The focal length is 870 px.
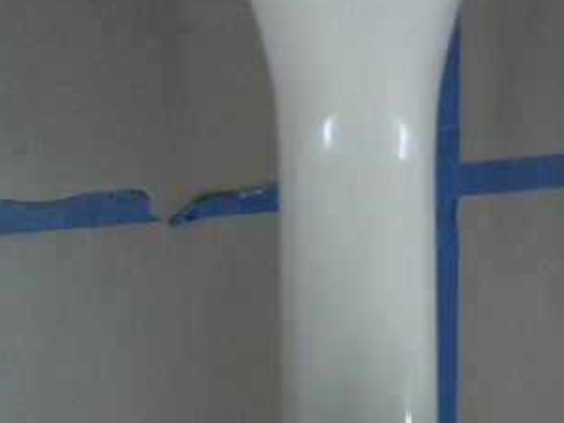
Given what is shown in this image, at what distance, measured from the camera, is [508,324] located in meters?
0.265

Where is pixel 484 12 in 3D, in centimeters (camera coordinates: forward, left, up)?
(23.7, -5.4, 5.3)

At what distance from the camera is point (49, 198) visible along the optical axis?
0.803 ft

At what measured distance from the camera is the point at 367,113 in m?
0.134

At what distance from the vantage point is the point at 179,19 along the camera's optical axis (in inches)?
9.18

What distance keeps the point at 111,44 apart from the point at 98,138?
0.026 meters

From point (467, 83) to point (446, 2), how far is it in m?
0.106

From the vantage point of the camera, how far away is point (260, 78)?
239mm

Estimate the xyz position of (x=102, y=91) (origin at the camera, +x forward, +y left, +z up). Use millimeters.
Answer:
(237, 48, 32)

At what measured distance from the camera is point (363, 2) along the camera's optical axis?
13.3 cm

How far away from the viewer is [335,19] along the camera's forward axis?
0.437 feet

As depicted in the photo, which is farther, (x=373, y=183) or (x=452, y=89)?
(x=452, y=89)

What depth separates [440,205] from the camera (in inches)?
9.94

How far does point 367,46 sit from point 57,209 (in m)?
0.138

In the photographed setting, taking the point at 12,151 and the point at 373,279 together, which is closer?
the point at 373,279

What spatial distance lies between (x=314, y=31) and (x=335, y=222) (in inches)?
1.15

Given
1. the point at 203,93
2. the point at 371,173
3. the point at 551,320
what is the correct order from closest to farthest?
the point at 371,173
the point at 203,93
the point at 551,320

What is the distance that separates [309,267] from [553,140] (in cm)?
13.6

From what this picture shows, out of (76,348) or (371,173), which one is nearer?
(371,173)

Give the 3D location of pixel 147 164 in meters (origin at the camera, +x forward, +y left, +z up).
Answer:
(0.244, 0.037, 0.013)

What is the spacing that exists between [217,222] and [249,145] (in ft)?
0.079

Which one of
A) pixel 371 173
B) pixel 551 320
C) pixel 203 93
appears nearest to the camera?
pixel 371 173

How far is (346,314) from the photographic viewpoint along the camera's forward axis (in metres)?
0.136
